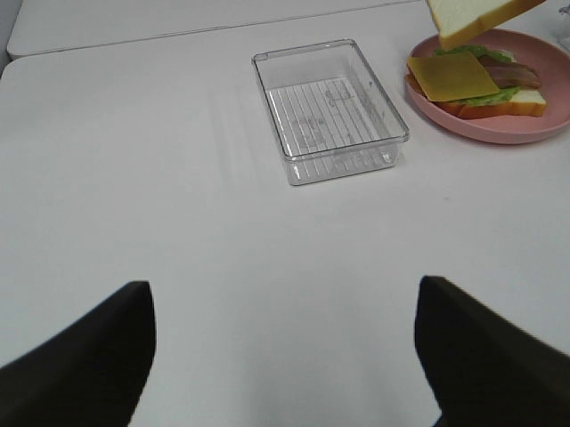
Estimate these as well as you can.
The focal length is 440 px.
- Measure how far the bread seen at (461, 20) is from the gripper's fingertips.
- I estimate 40.7 cm.
